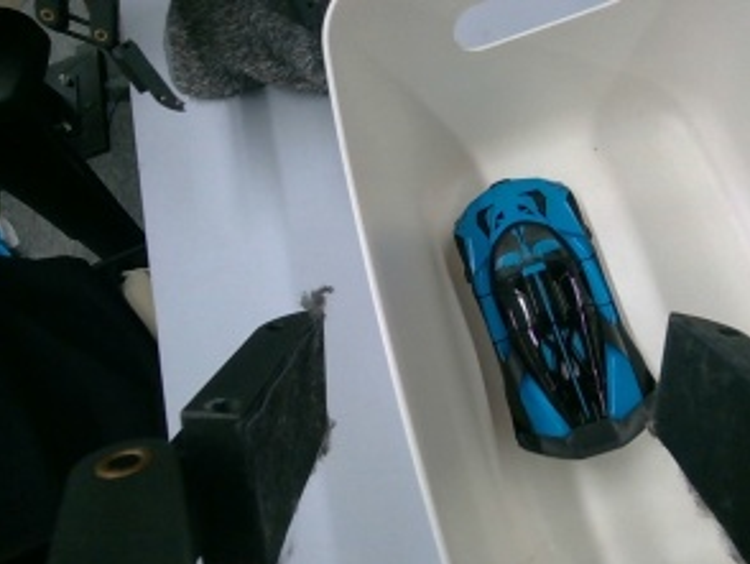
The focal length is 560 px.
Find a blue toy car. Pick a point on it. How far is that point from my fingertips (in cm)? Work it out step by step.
Where the fingertips would meet: at (481, 338), depth ≈ 11.2 cm
Blue toy car: at (547, 312), depth ≈ 26.4 cm
Ahead = object depth − fingertip depth = 26.4 − 11.2 = 15.2 cm
Right of the fingertips ≈ 4.3 cm
Down from the fingertips ≈ -0.3 cm
Distance = √(ahead² + right² + down²) = √(15.2² + 4.3² + (-0.3)²) = 15.8 cm
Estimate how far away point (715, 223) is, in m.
0.297
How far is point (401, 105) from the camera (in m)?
0.259
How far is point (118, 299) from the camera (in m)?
0.444
